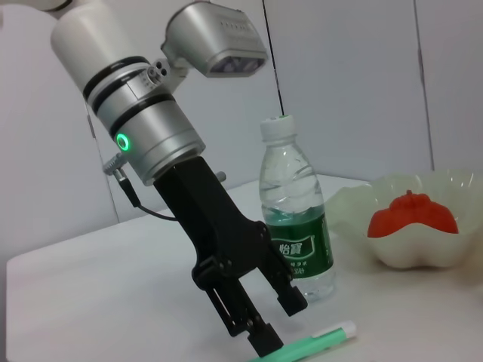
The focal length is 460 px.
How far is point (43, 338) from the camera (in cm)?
48.5
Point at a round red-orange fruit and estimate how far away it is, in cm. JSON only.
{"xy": [414, 215], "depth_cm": 45.4}
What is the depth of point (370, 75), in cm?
73.7
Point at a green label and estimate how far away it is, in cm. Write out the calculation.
Location: (294, 227)
Opposite edges: (297, 224), (307, 277)
Size in pixels = √((307 - 297)² + (277 - 224)²) = 54 px
Real size ≈ 5.1 cm
Depth = focal length · real size / size in pixels = 460 · 5.1 / 54 = 43.4 cm
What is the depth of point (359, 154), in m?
0.82
